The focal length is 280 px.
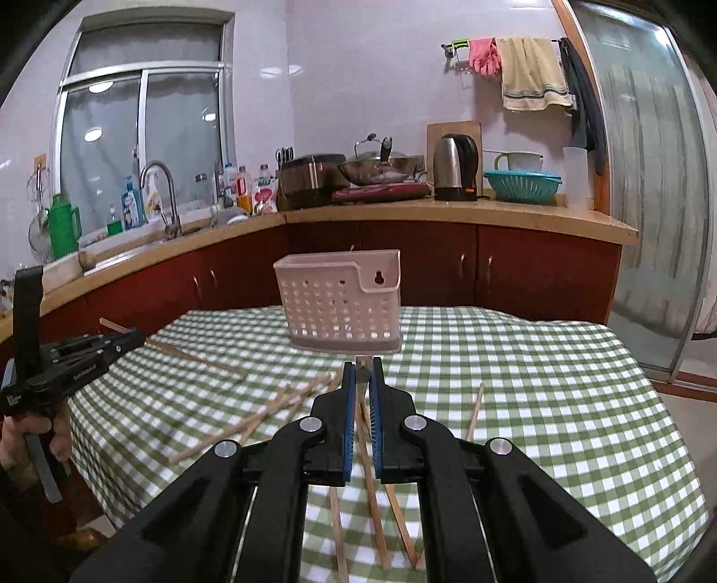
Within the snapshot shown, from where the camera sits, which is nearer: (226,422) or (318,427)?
(318,427)

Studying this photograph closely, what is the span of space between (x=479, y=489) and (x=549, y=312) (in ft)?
2.15

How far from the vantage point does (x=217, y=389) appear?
1.160 ft

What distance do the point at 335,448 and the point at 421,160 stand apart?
130.1cm

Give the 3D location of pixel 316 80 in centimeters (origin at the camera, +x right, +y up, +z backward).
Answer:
(-27.6, 137.2, -127.7)

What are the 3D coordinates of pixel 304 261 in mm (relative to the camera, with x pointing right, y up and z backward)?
(-93, 66, -439)

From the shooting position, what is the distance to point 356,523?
0.17 metres

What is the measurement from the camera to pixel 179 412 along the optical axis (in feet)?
0.99

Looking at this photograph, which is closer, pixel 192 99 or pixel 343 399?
pixel 343 399

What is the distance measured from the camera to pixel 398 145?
1.19 metres

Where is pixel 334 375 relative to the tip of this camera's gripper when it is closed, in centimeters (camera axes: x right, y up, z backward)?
(-3.8, -6.5, -24.0)

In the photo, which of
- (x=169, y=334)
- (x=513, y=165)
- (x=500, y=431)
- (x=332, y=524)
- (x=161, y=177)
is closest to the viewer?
(x=332, y=524)

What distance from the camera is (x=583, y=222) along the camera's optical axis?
16.71 inches

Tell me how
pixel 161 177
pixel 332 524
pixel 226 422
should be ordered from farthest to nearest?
1. pixel 161 177
2. pixel 226 422
3. pixel 332 524

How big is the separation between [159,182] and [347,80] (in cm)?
115.4

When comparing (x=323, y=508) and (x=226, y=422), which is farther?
(x=226, y=422)

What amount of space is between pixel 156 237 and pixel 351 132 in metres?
1.15

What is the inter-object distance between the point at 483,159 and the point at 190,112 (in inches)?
65.32

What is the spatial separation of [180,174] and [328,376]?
5.038 feet

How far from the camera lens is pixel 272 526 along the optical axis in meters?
0.04

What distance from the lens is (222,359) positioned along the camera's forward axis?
1.414ft

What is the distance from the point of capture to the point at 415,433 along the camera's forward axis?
7.5 cm

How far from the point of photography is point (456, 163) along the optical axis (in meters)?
0.75

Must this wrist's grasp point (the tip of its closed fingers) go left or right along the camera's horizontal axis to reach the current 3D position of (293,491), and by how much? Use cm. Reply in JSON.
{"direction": "left", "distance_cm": 1.7}

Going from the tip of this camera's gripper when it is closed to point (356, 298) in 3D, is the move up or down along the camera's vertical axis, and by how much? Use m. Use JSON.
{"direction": "up", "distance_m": 0.041}

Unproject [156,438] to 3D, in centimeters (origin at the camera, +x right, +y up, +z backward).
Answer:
(-26.8, -17.9, -25.2)

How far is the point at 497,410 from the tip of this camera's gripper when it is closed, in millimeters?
232
